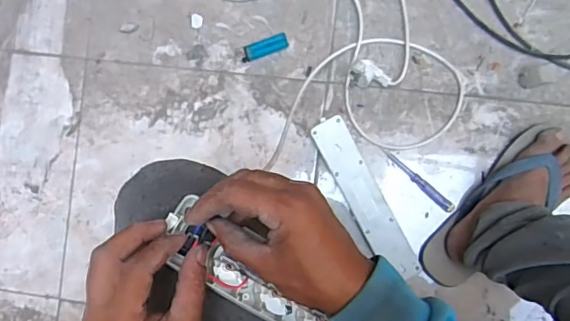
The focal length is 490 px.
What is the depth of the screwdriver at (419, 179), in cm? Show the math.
Edge pixels: (385, 153), (452, 210)
Actual size across the line of sight ≈ 13.4 cm
Size in pixels = √((452 − 385)² + (210 − 153)²) = 88 px
Depth = focal length × actual size / size in pixels = 490 × 13.4 / 88 = 74.6 cm
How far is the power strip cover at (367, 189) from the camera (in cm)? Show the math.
Edge pixels: (323, 121), (408, 279)
Actual size across the line of sight ≈ 27.3 cm
Size in pixels = √((408 − 323)² + (279 − 121)²) = 179 px
Depth = focal length × actual size / size in pixels = 490 × 27.3 / 179 = 74.7 cm
